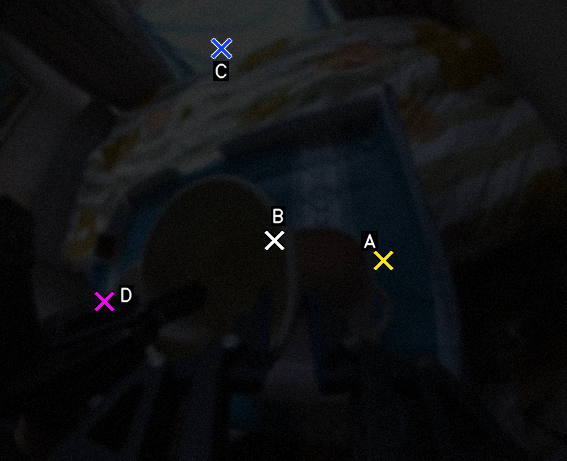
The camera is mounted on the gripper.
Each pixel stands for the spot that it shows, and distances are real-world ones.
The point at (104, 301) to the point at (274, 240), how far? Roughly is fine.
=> About 13cm
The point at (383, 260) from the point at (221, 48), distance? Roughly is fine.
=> About 150cm
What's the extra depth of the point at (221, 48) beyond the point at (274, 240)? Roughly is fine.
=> About 97cm
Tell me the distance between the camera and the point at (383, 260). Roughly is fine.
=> About 23cm
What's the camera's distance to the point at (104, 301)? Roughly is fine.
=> About 13cm
